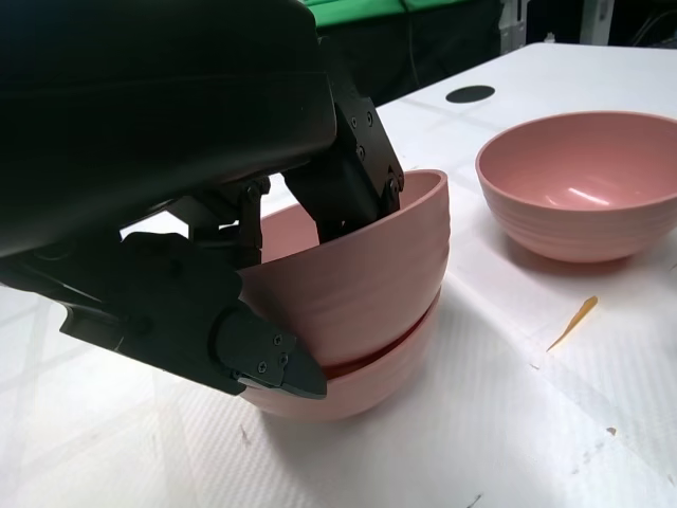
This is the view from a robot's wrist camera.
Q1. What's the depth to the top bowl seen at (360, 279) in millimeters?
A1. approx. 127mm

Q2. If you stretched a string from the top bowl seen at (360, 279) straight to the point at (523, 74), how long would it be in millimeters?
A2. approx. 521mm

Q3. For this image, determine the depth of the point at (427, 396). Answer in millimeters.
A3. approx. 207mm

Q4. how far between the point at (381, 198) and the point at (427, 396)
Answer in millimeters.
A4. approx. 119mm

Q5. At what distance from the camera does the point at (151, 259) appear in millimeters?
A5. approx. 88mm

